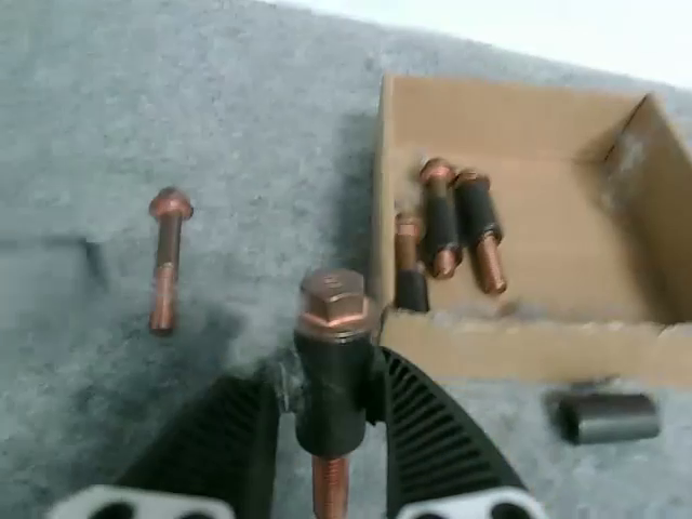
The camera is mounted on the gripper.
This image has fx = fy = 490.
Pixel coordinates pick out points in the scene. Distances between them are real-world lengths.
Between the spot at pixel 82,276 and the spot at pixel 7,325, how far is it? 37 millimetres.
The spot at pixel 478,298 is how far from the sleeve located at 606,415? 77 millimetres.
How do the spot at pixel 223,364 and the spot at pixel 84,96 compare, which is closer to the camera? The spot at pixel 223,364.
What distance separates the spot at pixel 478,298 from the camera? 248 millimetres.
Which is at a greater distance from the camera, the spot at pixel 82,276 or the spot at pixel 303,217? The spot at pixel 303,217.
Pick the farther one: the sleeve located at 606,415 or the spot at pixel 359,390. The sleeve located at 606,415.
